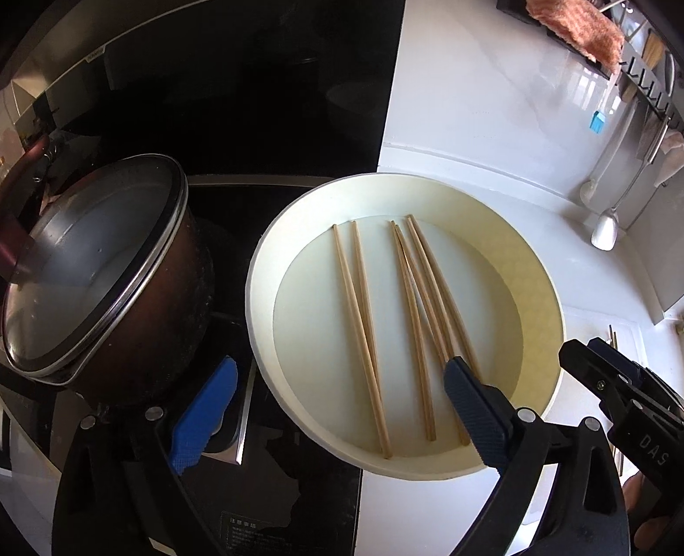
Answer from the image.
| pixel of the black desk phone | not found |
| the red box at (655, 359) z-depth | red box not visible |
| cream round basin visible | Y |
